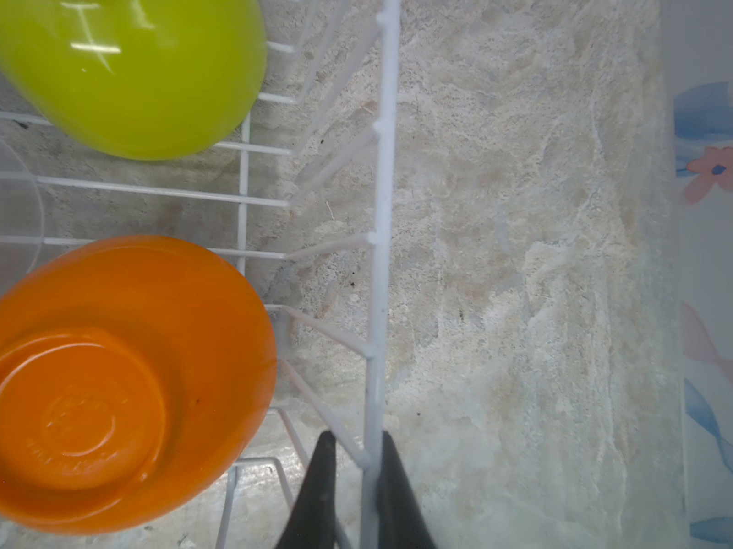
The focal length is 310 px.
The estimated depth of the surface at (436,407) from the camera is 8 in.
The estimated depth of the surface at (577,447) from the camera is 9 in.
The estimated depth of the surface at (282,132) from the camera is 7 in.
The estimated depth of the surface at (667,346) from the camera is 10 in.
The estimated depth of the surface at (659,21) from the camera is 10 in.
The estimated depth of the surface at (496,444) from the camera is 9 in.
